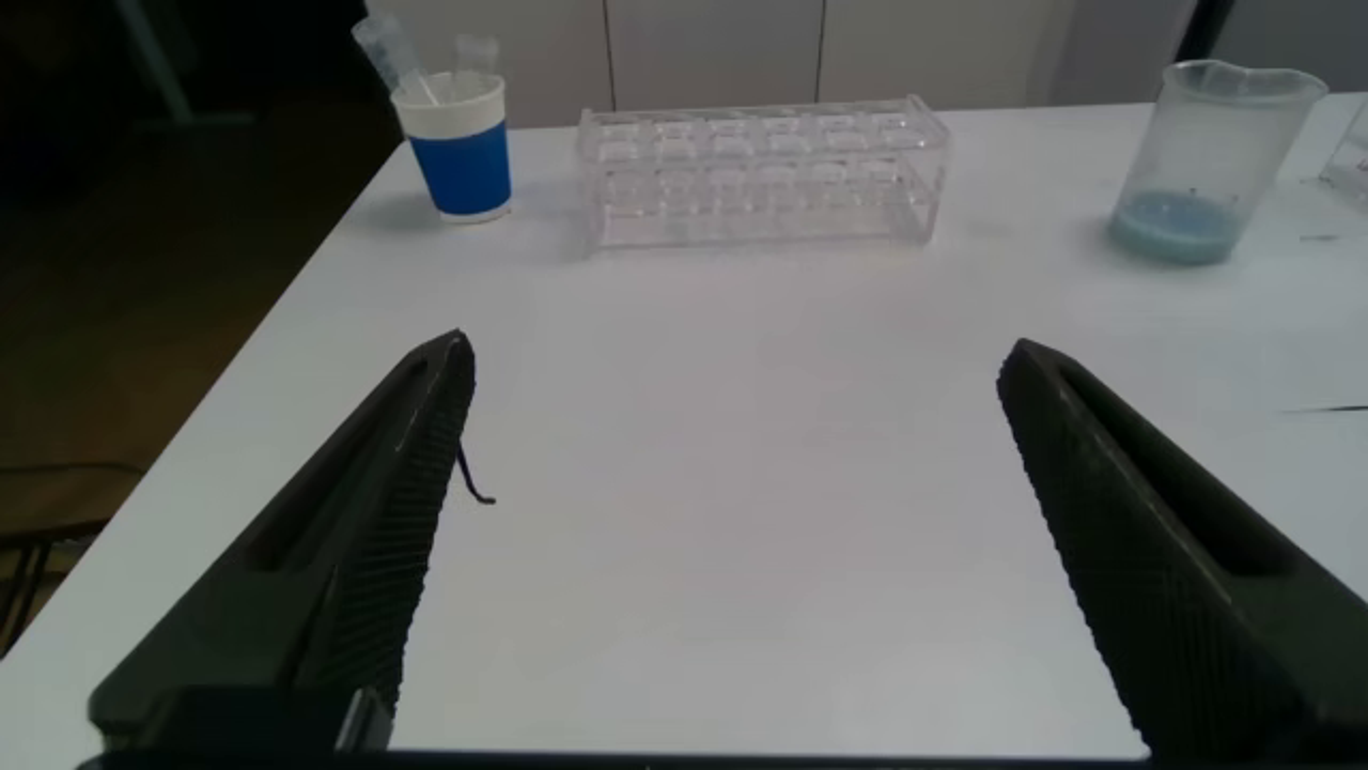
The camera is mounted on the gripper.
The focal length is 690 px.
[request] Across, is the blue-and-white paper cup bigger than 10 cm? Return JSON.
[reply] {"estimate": false}
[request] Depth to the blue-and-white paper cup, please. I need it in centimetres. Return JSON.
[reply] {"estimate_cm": 47.0}
